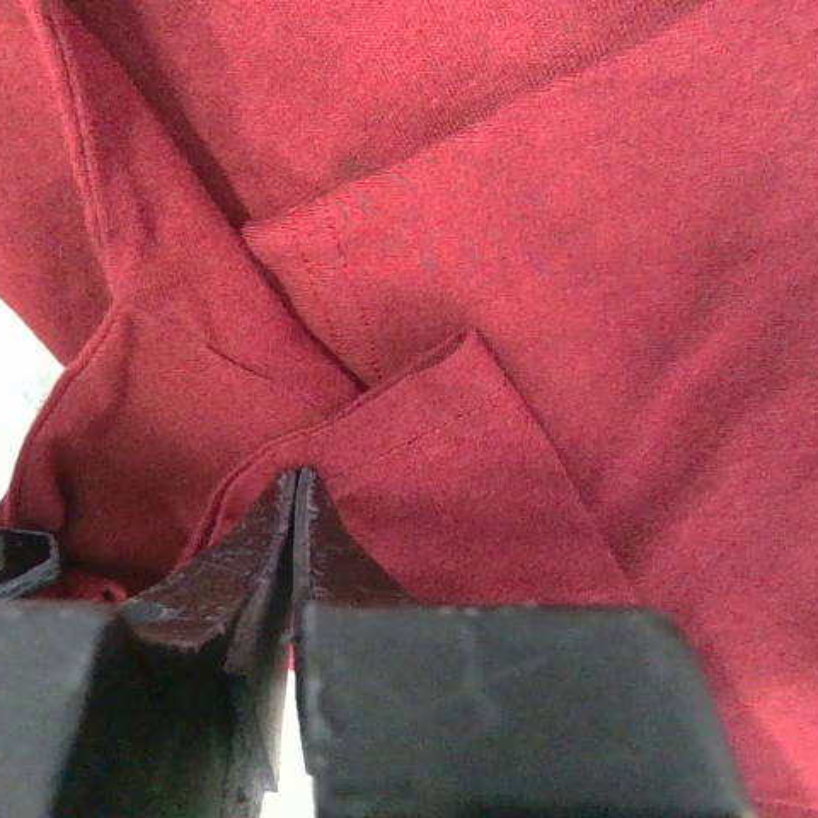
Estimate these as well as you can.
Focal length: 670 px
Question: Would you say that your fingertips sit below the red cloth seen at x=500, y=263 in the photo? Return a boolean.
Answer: true

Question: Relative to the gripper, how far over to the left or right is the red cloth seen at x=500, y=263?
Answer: right by 37 mm

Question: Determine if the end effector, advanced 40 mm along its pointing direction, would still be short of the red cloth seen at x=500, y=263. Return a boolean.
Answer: false

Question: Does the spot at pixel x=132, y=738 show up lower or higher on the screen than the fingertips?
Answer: lower

